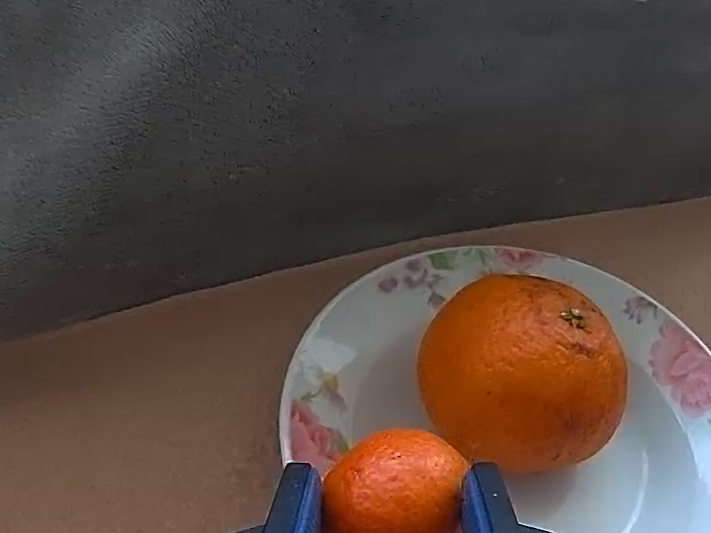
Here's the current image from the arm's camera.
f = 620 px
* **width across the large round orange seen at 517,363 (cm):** 7.2
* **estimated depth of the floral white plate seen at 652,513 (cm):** 20.8
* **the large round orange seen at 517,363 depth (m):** 0.190
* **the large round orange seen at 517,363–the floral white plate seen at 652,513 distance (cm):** 8.4
